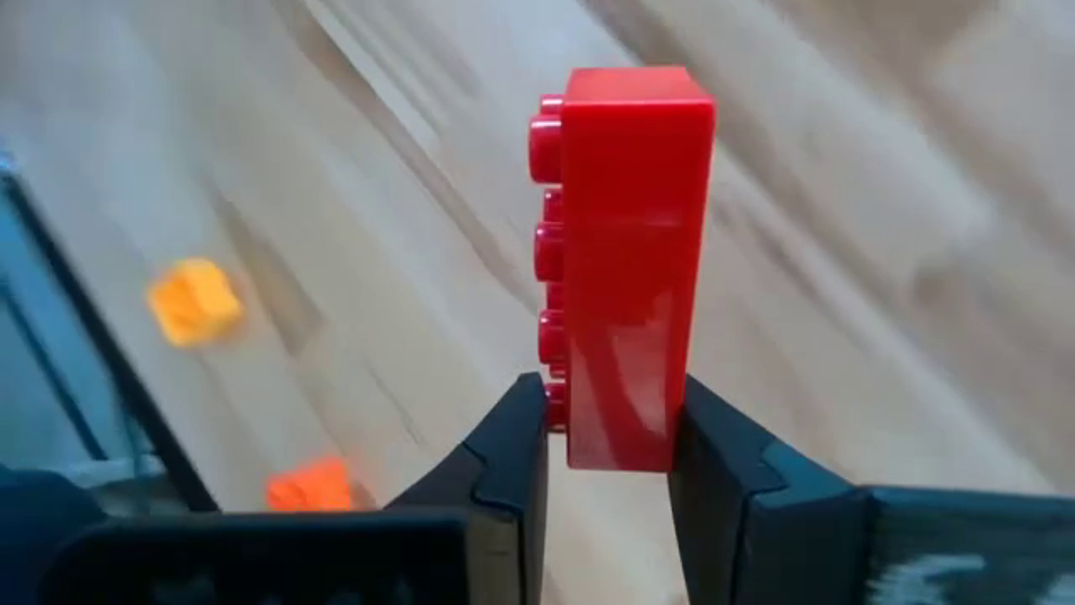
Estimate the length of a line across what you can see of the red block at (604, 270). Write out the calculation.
Physical size ~ 2.4 cm
Endpoints: (534, 270), (697, 270)
Size in pixels = 697 - 534 = 163 px
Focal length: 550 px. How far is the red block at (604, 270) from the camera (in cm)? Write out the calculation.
Depth = focal length * physical size / size in pixels = 550 * 2.4 / 163 = 8.1 cm
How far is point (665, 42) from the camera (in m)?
0.198
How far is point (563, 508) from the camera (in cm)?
22.4
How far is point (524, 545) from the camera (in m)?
0.071
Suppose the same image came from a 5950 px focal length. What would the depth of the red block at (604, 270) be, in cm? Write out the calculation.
Depth = focal length * physical size / size in pixels = 5950 * 2.4 / 163 = 87.6 cm
